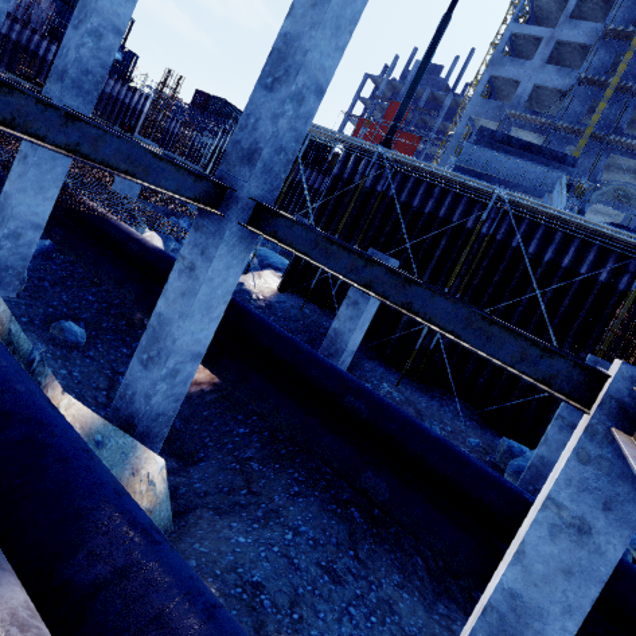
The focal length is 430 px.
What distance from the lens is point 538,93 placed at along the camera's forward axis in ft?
118

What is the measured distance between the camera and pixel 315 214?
16049mm

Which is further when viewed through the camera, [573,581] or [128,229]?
[128,229]

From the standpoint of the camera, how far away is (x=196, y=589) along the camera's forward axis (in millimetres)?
2756

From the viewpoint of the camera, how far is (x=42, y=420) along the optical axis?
3486 millimetres

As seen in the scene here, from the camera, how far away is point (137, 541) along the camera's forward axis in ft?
9.38

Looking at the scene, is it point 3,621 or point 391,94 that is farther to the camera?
point 391,94

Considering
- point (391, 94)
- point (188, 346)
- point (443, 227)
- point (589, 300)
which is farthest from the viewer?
point (391, 94)

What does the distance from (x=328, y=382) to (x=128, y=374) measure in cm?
301

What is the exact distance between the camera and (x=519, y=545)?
3609mm

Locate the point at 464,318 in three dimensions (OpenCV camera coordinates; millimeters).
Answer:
(1467, -11, 4189)

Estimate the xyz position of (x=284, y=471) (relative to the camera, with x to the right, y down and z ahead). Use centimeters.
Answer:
(-53, 255, 754)

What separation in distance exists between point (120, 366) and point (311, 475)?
528cm

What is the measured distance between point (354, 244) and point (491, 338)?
37.7ft

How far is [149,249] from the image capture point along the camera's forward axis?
997 cm

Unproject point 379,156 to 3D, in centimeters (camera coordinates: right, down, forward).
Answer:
(217, -561, 1436)

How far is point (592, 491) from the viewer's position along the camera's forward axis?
3.36 m

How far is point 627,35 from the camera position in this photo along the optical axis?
2988cm

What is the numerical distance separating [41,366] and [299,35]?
5.05 meters

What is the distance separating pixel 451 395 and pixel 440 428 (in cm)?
227

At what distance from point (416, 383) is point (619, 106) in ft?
106

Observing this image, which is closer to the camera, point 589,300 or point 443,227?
point 589,300

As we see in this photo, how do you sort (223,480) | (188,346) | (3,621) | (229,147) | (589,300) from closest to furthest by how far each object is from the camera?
(3,621) → (229,147) → (188,346) → (223,480) → (589,300)
